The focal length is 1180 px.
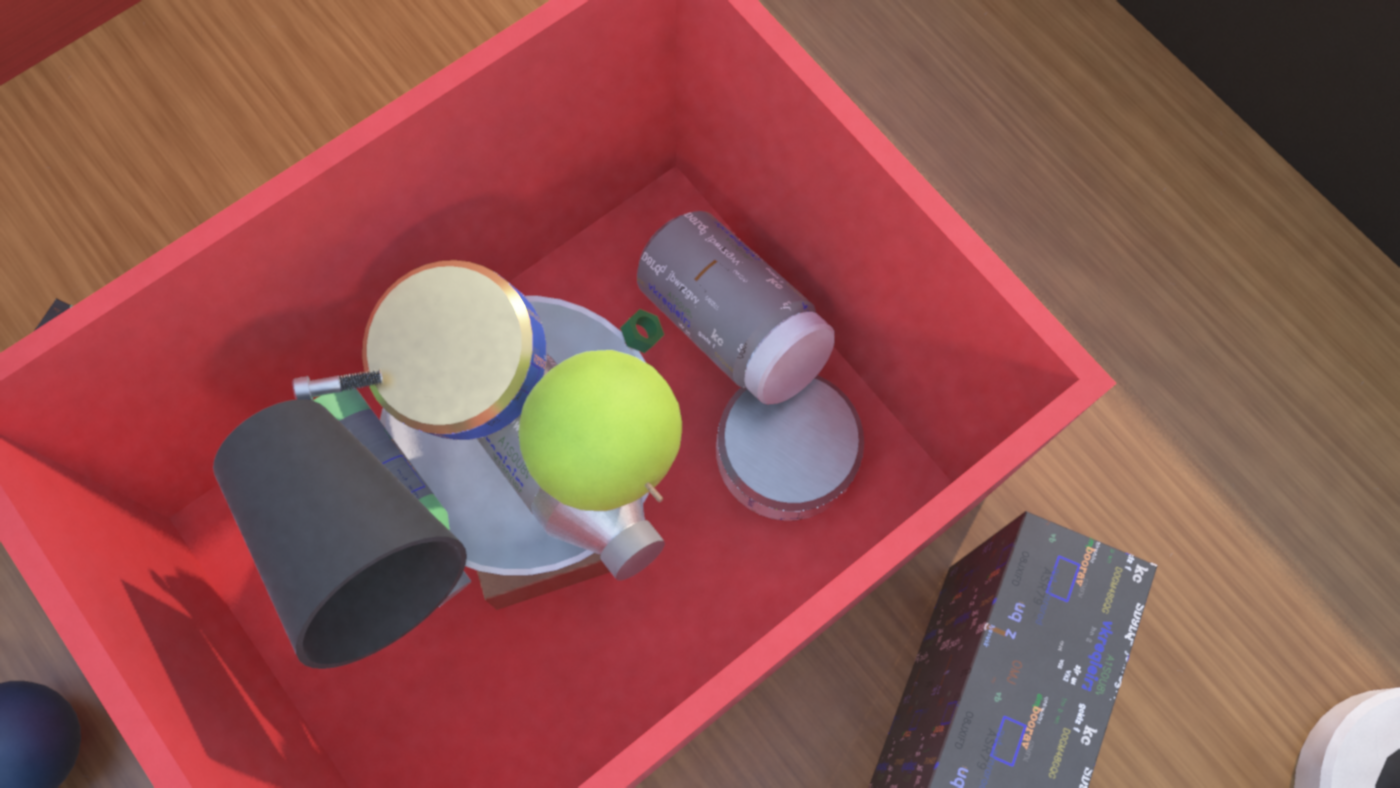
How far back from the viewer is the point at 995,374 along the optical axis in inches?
22.27

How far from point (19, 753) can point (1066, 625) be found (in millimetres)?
520

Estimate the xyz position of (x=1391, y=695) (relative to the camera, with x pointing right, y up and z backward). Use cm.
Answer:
(37.9, -16.5, -64.5)

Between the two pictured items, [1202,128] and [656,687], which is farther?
[1202,128]

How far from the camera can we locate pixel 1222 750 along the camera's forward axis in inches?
26.27

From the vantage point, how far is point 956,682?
1.762ft

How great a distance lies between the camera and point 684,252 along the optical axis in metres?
0.667

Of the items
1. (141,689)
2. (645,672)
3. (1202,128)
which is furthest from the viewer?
(1202,128)

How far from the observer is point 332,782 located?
24.60 inches

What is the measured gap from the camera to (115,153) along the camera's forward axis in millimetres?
768

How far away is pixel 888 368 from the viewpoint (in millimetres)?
679

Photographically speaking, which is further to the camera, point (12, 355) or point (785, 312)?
point (785, 312)

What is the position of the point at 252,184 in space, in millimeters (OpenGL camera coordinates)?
(-290, 136, -763)

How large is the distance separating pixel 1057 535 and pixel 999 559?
0.031 m

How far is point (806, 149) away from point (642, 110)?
0.132 m

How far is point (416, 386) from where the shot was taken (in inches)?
22.13

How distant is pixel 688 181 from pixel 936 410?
0.755ft
